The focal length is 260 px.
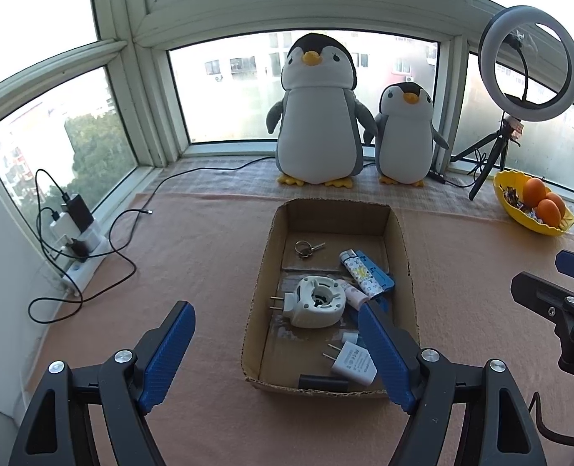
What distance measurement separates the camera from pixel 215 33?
0.417 meters

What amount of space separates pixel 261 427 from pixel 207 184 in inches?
19.04

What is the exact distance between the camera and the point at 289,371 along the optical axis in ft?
0.837

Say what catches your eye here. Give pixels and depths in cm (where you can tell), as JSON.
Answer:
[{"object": "peach cloth", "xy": [198, 250], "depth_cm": 40.4}, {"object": "patterned lighter", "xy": [360, 271], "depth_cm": 31.5}, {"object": "round white plug adapter", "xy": [315, 300], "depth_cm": 28.9}, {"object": "key ring", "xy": [306, 247]}, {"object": "white charger plug", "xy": [354, 362], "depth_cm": 23.5}, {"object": "open cardboard box", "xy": [259, 287], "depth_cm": 27.8}]

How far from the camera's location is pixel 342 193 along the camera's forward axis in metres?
0.493

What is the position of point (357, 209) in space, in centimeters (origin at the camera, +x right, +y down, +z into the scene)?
(10.5, -3.5, 37.1)

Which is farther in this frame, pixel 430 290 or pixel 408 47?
pixel 408 47

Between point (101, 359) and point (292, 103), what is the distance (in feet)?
1.734

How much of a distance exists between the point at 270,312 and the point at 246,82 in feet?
1.678

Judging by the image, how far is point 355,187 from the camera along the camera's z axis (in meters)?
0.505

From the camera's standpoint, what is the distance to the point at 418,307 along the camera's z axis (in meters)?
0.303

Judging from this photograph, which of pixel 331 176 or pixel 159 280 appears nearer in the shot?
pixel 159 280

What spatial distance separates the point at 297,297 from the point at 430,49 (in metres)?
0.561

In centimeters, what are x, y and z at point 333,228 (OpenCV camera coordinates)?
(7.3, -0.8, 40.0)

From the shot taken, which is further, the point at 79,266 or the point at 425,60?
the point at 425,60

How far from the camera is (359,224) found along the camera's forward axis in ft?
1.274

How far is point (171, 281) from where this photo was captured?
361mm

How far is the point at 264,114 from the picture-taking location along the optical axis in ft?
1.922
